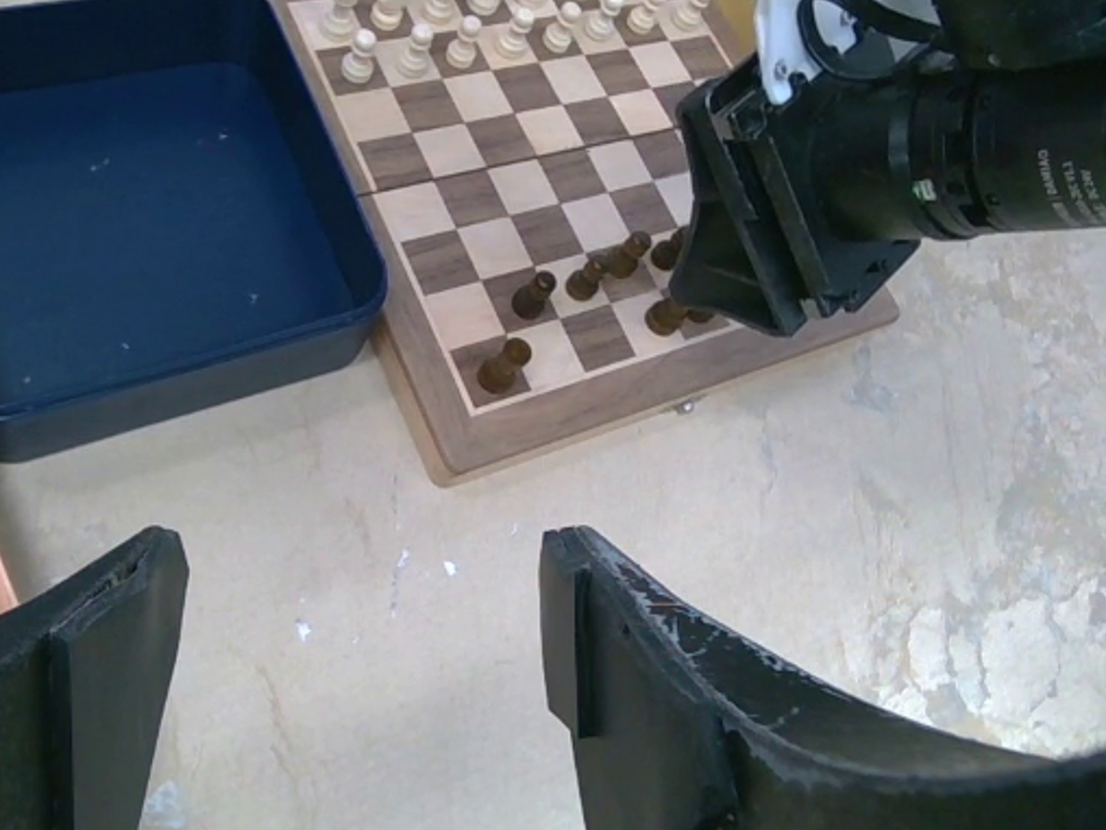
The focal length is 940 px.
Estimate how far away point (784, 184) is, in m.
0.315
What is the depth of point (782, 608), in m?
0.458
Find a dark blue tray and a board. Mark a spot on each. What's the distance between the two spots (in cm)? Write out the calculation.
Dark blue tray: pixel (136, 251), depth ~ 43.8 cm
Board: pixel (514, 157), depth ~ 48.8 cm
Gap across the image ~ 19.1 cm
Depth gap = 48.8 - 43.8 = 5.0 cm
Total distance = sqrt(gap across the image**2 + depth gap**2) = sqrt(19.1**2 + 5.0**2) = 19.7 cm
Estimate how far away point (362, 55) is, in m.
0.481
